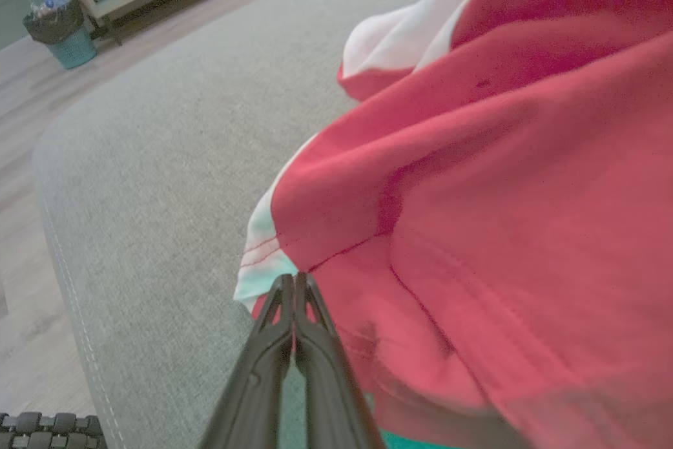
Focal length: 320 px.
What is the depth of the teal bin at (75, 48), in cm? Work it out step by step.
Actual span ≈ 18.9 cm
Edge pixels: (57, 58), (91, 40)
Span in the image = sqrt((91 - 57)^2 + (58 - 40)^2) = 38 px
Depth = focal length * actual span / span in the image = 320 * 18.9 / 38 = 159.2 cm
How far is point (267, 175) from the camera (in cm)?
16.9
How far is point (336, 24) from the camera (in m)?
0.253
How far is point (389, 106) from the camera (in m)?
0.097
